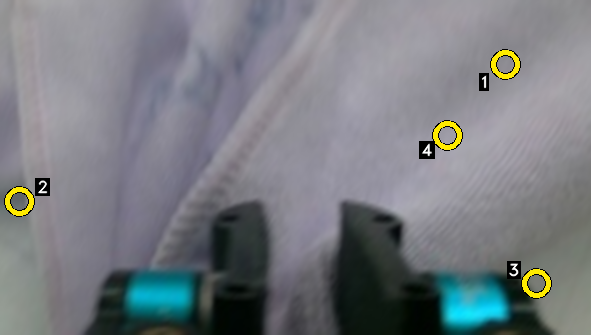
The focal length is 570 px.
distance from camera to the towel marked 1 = 15.5 centimeters.
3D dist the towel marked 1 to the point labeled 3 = 5.7 centimeters.
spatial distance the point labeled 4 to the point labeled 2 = 11.0 centimeters.
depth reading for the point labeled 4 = 14.2 centimeters.
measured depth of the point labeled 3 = 14.9 centimeters.
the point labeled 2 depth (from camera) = 14.5 centimeters.
